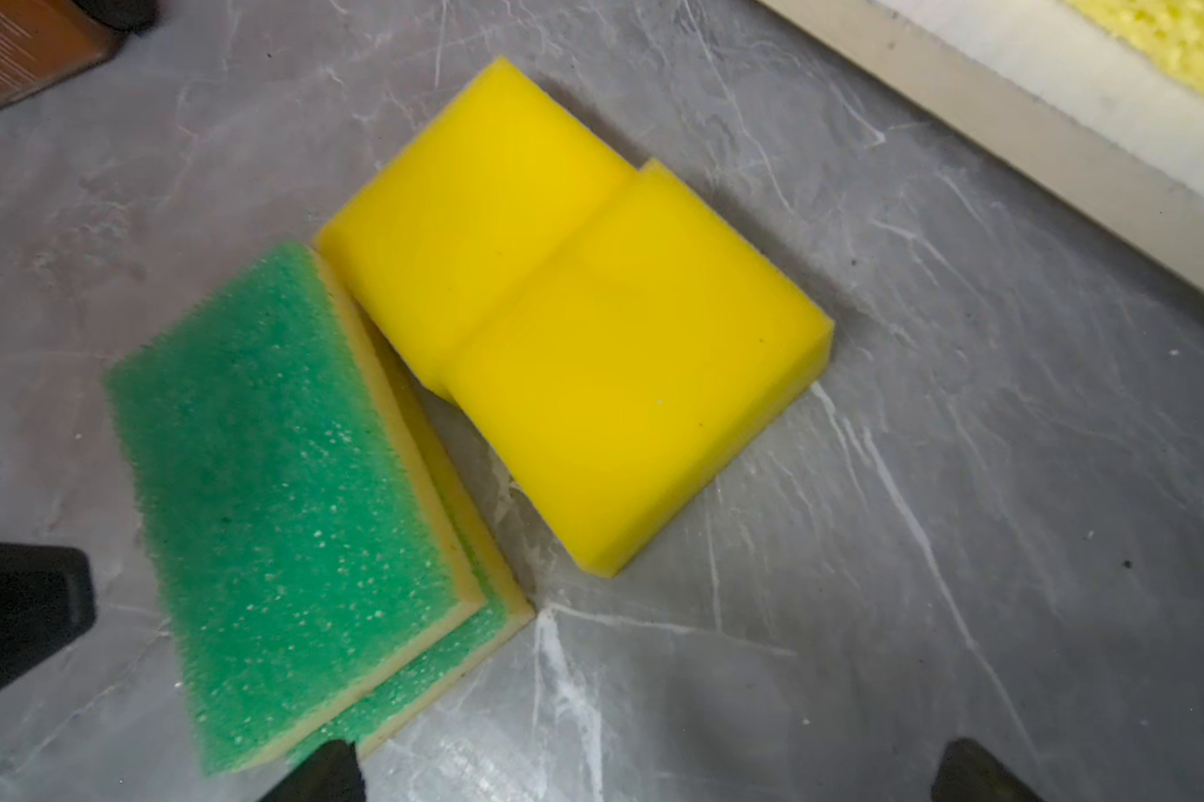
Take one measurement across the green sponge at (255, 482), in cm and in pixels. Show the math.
Physical span: about 11.4 cm
Opposite edges: (183, 320), (354, 702)
Span in pixels = sqrt((354 - 183)^2 + (702 - 320)^2) = 419 px
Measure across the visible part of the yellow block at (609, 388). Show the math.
Physical span: about 8.2 cm
Opposite edges: (517, 479), (753, 249)
Span in pixels = sqrt((753 - 517)^2 + (479 - 249)^2) = 330 px
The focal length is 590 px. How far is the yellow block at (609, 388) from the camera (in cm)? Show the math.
Depth = focal length * physical span / span in pixels = 590 * 8.2 / 330 = 14.7 cm
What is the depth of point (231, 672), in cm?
13.9
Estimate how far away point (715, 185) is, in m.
0.196
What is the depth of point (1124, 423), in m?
0.153
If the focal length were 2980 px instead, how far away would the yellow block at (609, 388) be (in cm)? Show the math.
Depth = focal length * physical span / span in pixels = 2980 * 8.2 / 330 = 74.0 cm
